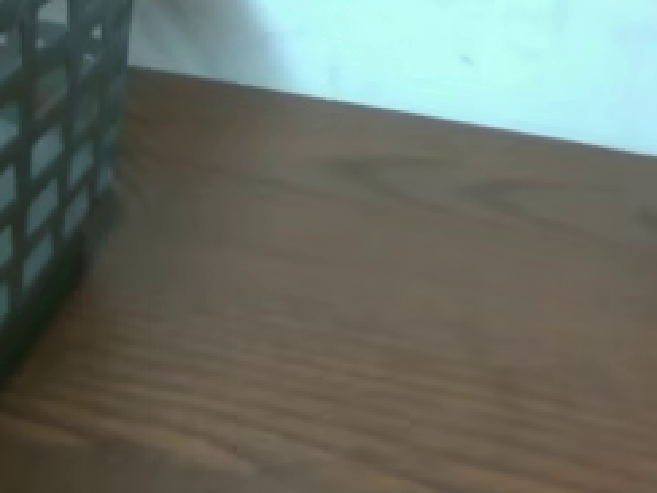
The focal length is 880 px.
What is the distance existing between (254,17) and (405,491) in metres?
0.363

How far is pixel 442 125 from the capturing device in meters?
0.601

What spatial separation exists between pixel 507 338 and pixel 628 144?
0.257 metres

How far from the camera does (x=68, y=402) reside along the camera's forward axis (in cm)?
34.6

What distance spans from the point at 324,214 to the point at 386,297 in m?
0.078

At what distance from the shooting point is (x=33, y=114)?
0.291 meters

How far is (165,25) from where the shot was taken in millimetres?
593

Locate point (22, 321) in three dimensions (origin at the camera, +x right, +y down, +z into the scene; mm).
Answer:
(-113, 28, 339)

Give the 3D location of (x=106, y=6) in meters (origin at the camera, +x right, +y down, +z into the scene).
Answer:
(-0.080, -0.088, 0.332)

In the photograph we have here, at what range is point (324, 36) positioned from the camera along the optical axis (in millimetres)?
585

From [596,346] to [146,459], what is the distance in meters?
0.214

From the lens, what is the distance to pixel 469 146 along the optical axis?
57.7 cm

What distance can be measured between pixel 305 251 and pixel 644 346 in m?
0.175

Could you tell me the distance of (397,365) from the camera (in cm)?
38.3

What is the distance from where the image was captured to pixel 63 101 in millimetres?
311

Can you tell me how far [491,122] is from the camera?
603 millimetres

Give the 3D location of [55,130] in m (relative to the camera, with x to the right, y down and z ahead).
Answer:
(-0.094, -0.040, 0.315)

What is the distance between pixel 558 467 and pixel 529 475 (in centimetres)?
1.4
